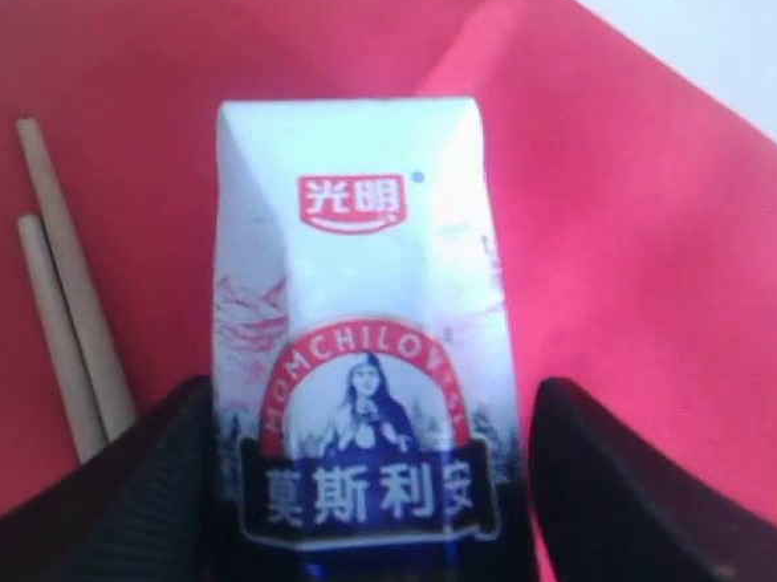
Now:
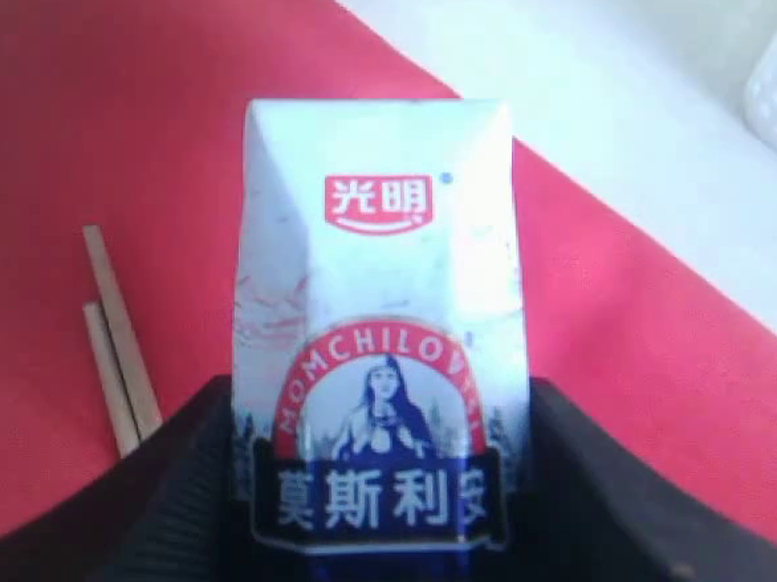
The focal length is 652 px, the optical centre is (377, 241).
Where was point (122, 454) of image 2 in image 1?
[68, 403]
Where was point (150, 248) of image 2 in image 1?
[102, 147]
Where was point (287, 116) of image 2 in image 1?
moved
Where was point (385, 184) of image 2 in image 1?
moved
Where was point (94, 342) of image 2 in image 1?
[32, 264]
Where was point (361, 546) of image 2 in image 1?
moved
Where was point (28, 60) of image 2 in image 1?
out of view
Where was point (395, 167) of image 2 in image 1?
moved
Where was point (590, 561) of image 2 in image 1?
on the gripper
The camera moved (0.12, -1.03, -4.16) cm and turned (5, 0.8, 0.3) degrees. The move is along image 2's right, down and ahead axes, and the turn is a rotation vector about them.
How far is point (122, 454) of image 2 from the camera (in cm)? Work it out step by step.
Match in image 1: (68, 403)
Lens distortion: small
Without the rotation = (68, 403) rotated by (-5, -0.8, -0.3) degrees = (49, 468)
Parallax in x = 49 - 122 = -73 px
Pixels from centre = 49 - 377 = -328 px
Depth = (focal length · move right - pixels from centre · move ahead) / parallax = (652 · 0.12 - (-328) · (-4.16)) / (-73) = (78.24 - 1364.48) / (-73) = -1286.24 / (-73) = 17.6 cm
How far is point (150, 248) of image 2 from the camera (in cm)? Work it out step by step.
Match in image 1: (102, 147)
Lens distortion: small
Without the rotation = (102, 147) rotated by (-5, -0.8, -0.3) degrees = (93, 206)
Parallax in x = 93 - 150 = -57 px
Pixels from centre = 93 - 377 = -284 px
Depth = (focal length · move right - pixels from centre · move ahead) / parallax = (652 · 0.12 - (-284) · (-4.16)) / (-57) = (78.24 - 1181.44) / (-57) = -1103.2 / (-57) = 19.4 cm
